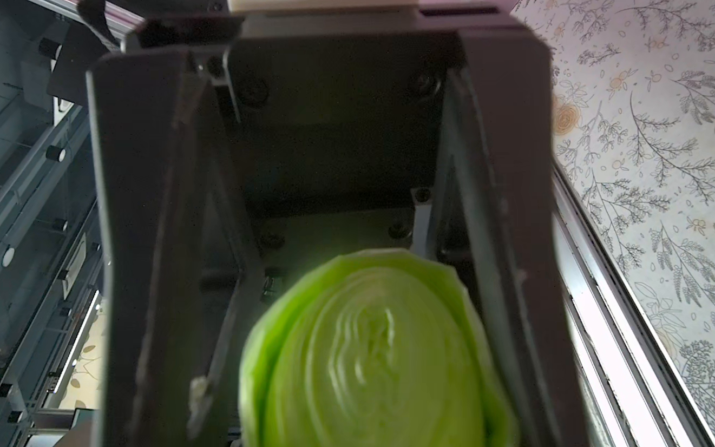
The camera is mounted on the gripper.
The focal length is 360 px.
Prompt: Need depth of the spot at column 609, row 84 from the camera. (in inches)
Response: 15.9 inches

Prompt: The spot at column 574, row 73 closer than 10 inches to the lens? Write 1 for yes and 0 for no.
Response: 0

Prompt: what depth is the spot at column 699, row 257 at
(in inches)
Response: 11.8 inches

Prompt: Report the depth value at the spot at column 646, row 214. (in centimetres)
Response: 34.4 centimetres

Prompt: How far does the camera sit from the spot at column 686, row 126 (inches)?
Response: 12.9 inches

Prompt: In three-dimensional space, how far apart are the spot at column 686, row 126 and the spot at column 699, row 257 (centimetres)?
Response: 11.7 centimetres

